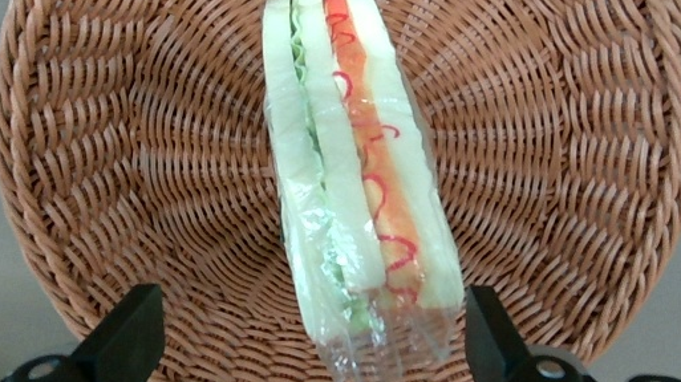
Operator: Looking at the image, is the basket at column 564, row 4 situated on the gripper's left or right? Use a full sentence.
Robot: From the hand's current position, the basket at column 564, row 4 is to the right.
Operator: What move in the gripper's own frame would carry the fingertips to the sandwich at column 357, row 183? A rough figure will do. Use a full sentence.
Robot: Reaching the sandwich at column 357, row 183 means the fingers travel 1 centimetre right, 3 centimetres up and 1 centimetre forward.
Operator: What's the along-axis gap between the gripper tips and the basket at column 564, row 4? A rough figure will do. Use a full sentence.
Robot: Moving straight along its axis, the tool tip reaches the level of the basket at column 564, row 4 after 8 centimetres.
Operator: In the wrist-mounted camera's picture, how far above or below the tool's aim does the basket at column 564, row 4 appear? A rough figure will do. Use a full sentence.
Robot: In the wrist camera image, the vertical offset of the basket at column 564, row 4 from the gripper's pointing line is 10 centimetres up.
